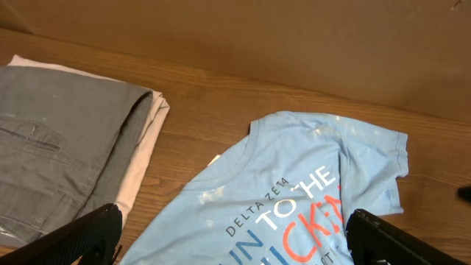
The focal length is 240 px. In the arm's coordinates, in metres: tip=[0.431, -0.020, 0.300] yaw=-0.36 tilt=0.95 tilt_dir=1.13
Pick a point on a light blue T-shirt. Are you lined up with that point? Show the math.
Light blue T-shirt: at (260, 212)
Going straight down, the gripper lands at: (209, 248)
Offset right in the image ≈ 0.080 m
Offset up in the image ≈ 0.056 m
Image right, in the arm's axes = (cos(yaw), sin(yaw)) = (cos(-0.36), sin(-0.36)) = (0.936, -0.352)
Image up, in the arm's axes = (-sin(yaw), cos(yaw)) = (0.352, 0.936)
Move = offset right × image right + offset up × image up = 0.080 × (0.936, -0.352) + 0.056 × (0.352, 0.936) = (0.095, 0.024) m
Goal = tip + move = (0.431, -0.020) + (0.095, 0.024) = (0.526, 0.004) m
Distance to move = √(0.095² + 0.024²) = 0.098 m
Lined up (within 0.02 m)? 0.098 ≥ 0.02, so no
